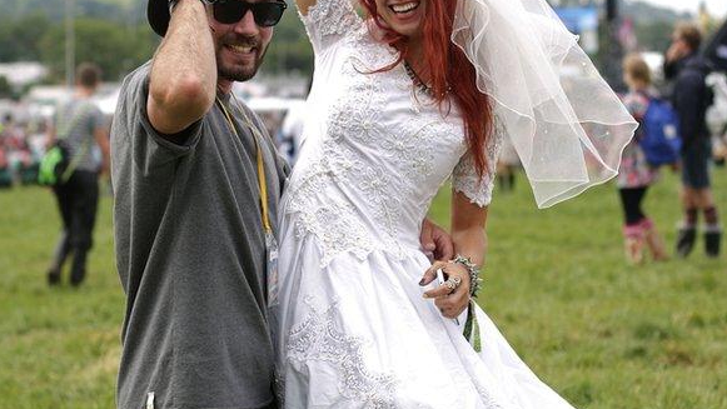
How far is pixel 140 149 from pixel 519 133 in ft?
3.39

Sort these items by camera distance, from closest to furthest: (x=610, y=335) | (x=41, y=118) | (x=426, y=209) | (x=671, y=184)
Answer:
(x=426, y=209), (x=610, y=335), (x=671, y=184), (x=41, y=118)

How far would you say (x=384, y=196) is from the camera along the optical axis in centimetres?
284

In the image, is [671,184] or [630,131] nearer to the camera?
[630,131]

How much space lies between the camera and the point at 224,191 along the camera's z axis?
2.51 m

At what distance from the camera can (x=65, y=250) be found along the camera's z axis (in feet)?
34.6

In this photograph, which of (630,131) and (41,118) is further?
(41,118)

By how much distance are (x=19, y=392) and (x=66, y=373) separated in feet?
1.64

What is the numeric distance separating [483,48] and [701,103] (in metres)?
7.67

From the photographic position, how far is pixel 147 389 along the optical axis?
8.21 feet

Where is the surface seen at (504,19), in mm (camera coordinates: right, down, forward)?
(355, -465, 2858)

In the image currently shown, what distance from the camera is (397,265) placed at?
2765mm

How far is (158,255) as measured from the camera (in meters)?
2.49

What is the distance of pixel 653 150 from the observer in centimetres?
1004

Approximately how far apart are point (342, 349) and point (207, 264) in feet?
1.24

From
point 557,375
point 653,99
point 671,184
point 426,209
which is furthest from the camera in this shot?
point 671,184

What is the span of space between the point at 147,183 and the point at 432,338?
768 millimetres

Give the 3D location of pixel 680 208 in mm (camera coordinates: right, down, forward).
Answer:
(4265, 51, 15340)

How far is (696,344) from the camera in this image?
21.5 feet

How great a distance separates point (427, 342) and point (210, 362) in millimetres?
510

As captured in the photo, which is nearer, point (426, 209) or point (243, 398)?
point (243, 398)

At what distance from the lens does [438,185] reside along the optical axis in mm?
2986

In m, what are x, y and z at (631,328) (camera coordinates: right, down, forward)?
(1.64, 0.76, 7.01)
